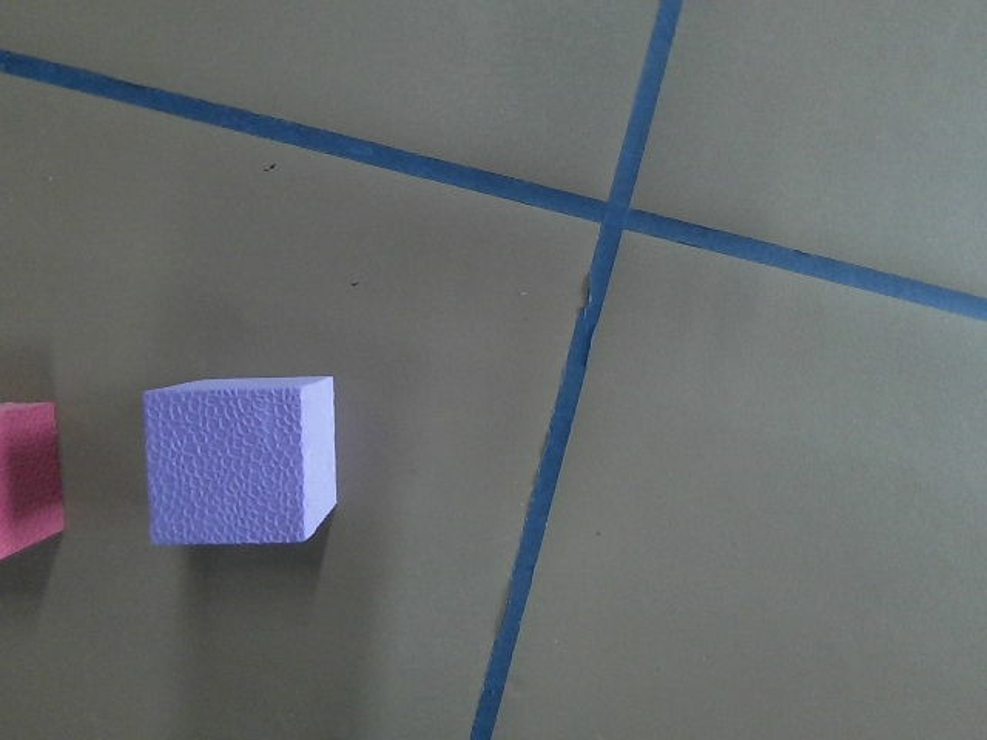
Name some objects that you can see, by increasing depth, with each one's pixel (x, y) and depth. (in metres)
purple foam cube: [232, 461], 0.271 m
pink foam cube: [31, 503], 0.312 m

